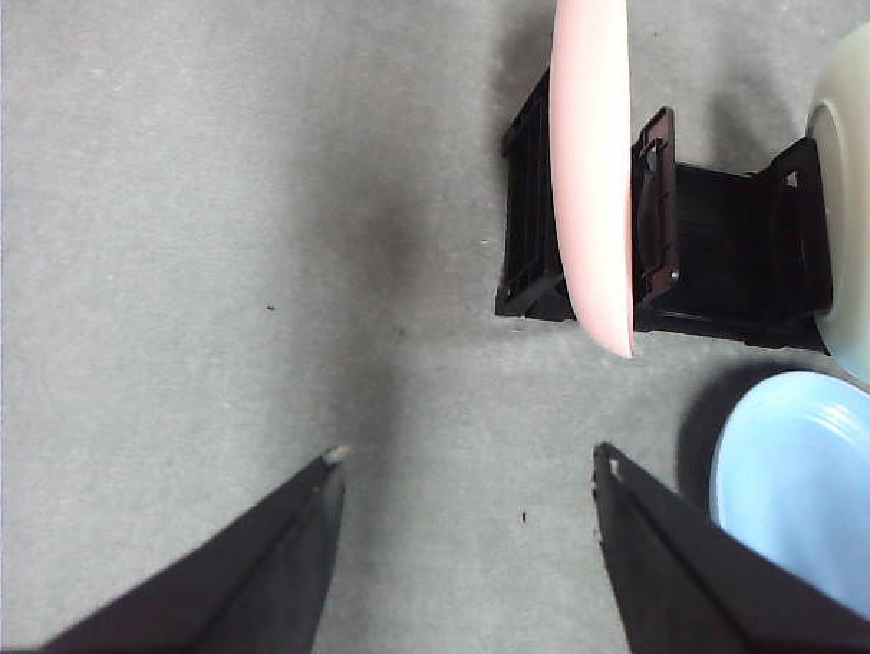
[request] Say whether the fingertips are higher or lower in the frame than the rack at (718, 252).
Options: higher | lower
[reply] lower
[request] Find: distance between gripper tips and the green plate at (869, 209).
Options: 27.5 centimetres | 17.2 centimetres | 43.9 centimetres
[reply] 27.5 centimetres
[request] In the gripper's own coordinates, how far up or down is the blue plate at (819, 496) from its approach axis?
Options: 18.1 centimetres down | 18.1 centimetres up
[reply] 18.1 centimetres down
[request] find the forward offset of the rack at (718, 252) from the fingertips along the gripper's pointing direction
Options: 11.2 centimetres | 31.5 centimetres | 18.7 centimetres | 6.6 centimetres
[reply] 31.5 centimetres
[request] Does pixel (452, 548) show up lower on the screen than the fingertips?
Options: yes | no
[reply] yes
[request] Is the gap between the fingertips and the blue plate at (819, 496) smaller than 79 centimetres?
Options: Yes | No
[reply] Yes
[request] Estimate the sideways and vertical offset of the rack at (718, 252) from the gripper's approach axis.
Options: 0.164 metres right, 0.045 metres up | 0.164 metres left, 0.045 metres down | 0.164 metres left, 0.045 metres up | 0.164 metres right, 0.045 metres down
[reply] 0.164 metres right, 0.045 metres down
